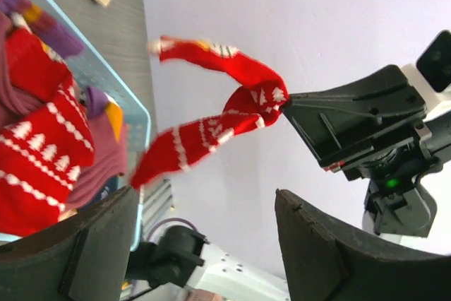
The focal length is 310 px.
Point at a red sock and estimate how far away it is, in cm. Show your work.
Position in the image: (19, 169)
Edge pixels: (2, 129), (61, 211)
Size in pixels = sqrt((61 - 2)**2 + (211 - 129)**2) = 101 px
Real size ~ 7.7 cm
Depth = focal length * real size / size in pixels = 310 * 7.7 / 101 = 23.6 cm
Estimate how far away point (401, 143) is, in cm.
27.8
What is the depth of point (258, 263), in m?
0.813
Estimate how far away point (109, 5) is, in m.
0.534
